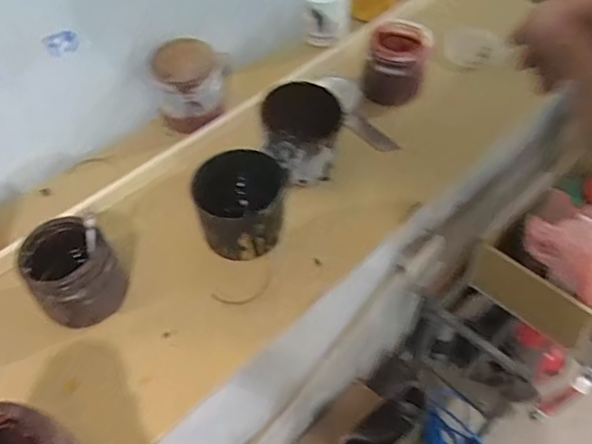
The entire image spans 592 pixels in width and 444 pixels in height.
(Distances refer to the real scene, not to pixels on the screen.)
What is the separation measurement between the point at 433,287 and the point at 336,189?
100.2 centimetres

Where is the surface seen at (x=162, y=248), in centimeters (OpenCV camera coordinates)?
(-9.9, 2.0, 38.8)

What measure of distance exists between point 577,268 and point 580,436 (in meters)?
0.726

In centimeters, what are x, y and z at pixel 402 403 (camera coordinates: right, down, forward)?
(26.1, 44.5, 129.6)

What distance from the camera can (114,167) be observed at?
44.5 cm

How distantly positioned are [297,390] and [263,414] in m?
0.140

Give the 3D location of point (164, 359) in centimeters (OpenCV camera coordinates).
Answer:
(-8.5, 8.9, 33.9)

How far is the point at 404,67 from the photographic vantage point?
44.0cm

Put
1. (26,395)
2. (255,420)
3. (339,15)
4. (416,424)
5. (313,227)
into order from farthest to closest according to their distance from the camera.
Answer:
(416,424) > (255,420) > (339,15) > (313,227) > (26,395)

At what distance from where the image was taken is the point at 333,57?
1.610 feet

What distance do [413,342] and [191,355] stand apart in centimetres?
126.3

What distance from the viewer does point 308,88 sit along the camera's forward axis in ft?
1.342

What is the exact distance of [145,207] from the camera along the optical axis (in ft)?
1.336

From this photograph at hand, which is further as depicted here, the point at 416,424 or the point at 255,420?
the point at 416,424

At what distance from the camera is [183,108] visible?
1.426 feet

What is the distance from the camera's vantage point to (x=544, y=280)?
42.24 inches

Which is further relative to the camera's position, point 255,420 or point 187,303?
point 255,420

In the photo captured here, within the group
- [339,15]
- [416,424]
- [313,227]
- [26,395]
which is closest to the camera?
[26,395]

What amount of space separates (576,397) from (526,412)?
0.158 meters

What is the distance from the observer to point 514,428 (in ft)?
4.925

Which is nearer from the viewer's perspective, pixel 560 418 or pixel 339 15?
pixel 339 15

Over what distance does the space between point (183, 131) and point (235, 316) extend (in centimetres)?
18.6

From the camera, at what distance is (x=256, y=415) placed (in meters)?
1.158
